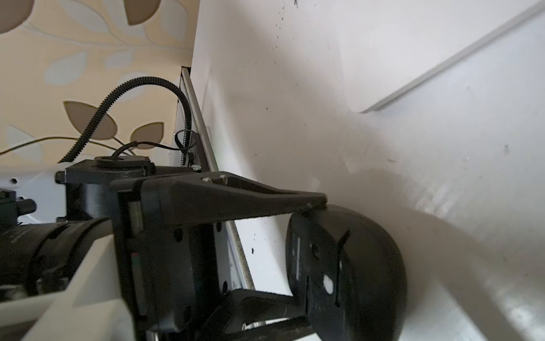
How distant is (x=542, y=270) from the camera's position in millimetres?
68

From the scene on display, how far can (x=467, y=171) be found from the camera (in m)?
0.09

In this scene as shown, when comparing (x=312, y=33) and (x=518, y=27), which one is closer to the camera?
(x=518, y=27)

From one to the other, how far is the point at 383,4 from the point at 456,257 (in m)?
0.10

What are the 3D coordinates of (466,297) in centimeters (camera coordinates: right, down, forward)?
(6.7, 4.1, 8.6)

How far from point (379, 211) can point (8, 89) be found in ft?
2.49

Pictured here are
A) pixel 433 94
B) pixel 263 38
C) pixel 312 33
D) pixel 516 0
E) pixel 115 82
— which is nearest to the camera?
pixel 516 0

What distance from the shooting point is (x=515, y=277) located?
0.07 metres

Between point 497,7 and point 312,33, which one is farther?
point 312,33

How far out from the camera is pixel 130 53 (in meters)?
0.64

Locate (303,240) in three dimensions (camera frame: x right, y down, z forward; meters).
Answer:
(0.017, 0.034, 0.142)

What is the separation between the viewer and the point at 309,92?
183 mm

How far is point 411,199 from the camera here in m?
0.11

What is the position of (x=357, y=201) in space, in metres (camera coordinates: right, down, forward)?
(0.042, 0.015, 0.134)

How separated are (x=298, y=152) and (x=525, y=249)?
134 mm

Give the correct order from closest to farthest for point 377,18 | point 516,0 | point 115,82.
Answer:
1. point 516,0
2. point 377,18
3. point 115,82

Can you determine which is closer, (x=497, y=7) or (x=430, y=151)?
(x=497, y=7)

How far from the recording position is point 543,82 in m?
0.07

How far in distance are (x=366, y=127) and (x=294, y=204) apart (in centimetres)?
4.9

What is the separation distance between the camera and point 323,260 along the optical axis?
0.12 m

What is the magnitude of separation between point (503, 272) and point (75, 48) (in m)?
0.73

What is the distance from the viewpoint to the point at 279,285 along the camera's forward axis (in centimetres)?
21.0
